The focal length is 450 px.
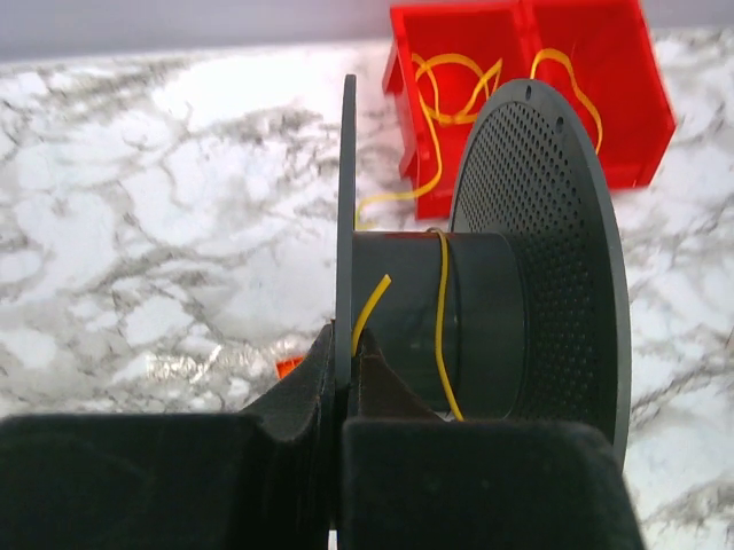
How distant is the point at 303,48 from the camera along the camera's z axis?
17.82 inches

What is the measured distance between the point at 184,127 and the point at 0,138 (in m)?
0.16

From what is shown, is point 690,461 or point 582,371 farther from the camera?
point 690,461

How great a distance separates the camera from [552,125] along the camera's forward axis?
137 millimetres

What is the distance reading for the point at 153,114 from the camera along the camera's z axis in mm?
422

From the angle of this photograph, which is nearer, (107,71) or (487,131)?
(487,131)

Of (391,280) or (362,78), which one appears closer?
(391,280)

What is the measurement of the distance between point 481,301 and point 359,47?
39.5 centimetres

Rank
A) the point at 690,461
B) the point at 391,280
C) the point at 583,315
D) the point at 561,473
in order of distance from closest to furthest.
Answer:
the point at 561,473
the point at 583,315
the point at 391,280
the point at 690,461

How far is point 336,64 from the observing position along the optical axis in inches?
17.86

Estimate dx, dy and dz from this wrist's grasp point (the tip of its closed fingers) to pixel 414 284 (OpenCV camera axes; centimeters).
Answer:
(2.2, -1.7, 1.1)

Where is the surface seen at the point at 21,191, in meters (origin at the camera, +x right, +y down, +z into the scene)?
(-0.311, -0.079, 0.396)

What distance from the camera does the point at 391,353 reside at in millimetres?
156

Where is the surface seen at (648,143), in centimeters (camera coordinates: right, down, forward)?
(26.5, -13.0, 42.3)

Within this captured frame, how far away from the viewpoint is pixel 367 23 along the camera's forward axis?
1.447ft

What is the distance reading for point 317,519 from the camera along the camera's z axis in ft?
0.23

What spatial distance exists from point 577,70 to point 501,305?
17.03 inches

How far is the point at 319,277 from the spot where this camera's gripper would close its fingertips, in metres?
0.27

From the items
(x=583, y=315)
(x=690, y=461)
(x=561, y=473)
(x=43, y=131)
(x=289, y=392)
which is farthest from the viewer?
(x=690, y=461)

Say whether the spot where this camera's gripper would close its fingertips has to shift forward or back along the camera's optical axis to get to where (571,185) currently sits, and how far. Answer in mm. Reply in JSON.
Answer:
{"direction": "back", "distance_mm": 22}

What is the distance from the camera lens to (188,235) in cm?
40.9

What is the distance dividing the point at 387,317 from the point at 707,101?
0.56 meters

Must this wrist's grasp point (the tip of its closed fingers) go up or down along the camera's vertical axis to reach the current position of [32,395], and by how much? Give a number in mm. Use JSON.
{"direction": "down", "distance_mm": 78}

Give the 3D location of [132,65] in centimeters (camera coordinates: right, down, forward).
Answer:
(-22.8, -20.6, 42.7)

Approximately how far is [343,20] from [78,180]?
29.0 centimetres

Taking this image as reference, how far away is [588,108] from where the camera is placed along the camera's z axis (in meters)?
0.47

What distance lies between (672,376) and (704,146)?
260 mm
